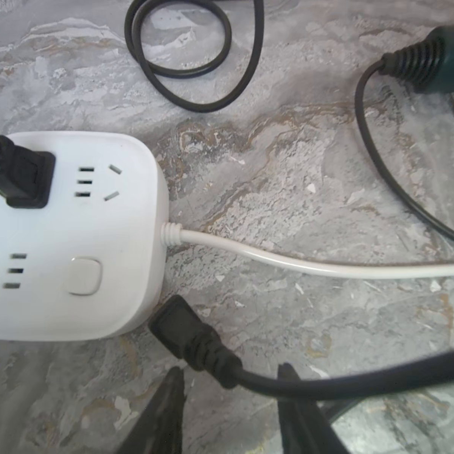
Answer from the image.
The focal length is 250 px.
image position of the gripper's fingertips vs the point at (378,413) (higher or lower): higher
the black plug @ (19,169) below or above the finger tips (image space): above
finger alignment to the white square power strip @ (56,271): left: 7.7 cm, up: 2.3 cm
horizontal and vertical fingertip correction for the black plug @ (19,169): left: 9.1 cm, up: 6.1 cm
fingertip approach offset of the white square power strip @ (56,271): 3.1 cm
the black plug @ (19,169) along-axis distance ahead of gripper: 4.7 cm
